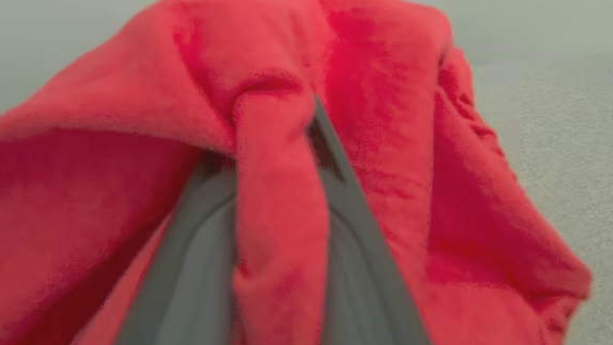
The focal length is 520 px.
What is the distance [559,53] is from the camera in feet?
3.48

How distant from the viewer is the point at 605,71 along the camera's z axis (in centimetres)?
67.2

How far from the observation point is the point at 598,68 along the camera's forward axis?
2.228 feet

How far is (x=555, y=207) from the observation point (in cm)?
46.6

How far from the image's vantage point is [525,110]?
570 mm

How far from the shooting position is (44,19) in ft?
2.04

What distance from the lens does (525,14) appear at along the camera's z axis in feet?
3.13
